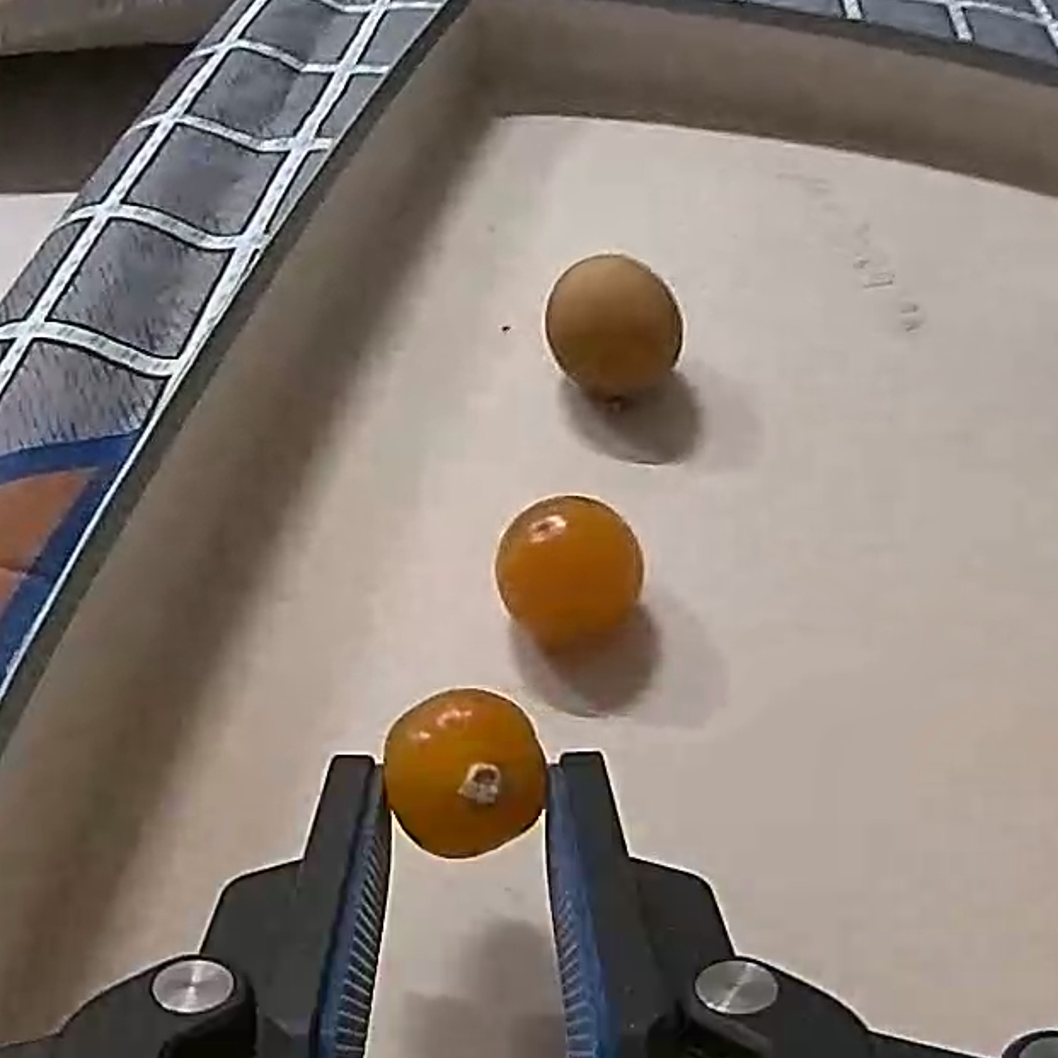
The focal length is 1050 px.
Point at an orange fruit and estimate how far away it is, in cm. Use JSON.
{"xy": [464, 776], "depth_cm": 11.5}
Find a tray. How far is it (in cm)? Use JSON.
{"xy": [813, 69], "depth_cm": 24.7}
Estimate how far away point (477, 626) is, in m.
0.17
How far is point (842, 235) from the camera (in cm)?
23.1
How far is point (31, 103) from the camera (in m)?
1.29
